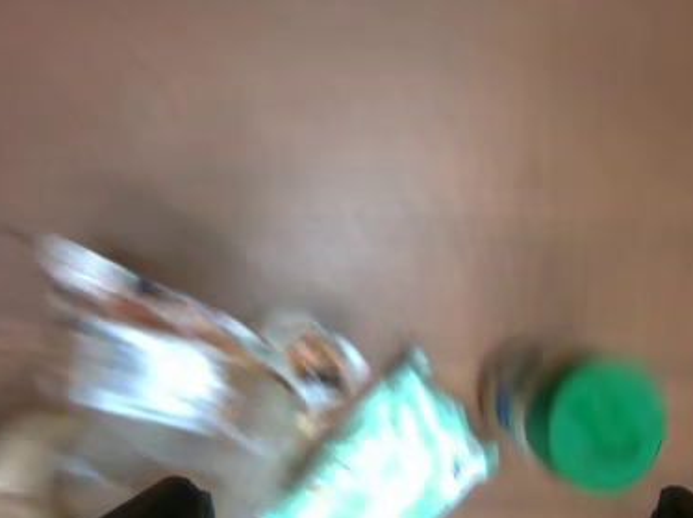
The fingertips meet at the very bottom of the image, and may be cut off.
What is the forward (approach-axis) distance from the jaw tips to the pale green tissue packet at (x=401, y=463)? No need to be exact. 18 centimetres
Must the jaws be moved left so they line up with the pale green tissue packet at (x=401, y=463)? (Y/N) Y
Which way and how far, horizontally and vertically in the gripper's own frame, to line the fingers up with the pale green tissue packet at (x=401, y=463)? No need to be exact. 1 centimetre left; 15 centimetres down
